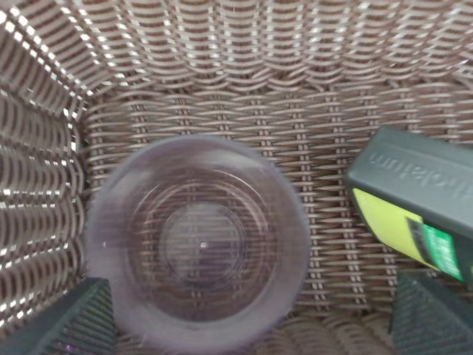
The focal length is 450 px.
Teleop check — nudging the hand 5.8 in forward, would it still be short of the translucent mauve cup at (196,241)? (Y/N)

N

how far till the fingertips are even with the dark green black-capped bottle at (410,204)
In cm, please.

6.7 cm

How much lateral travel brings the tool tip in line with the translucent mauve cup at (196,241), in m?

left: 0.026 m

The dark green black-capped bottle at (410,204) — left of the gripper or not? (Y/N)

N

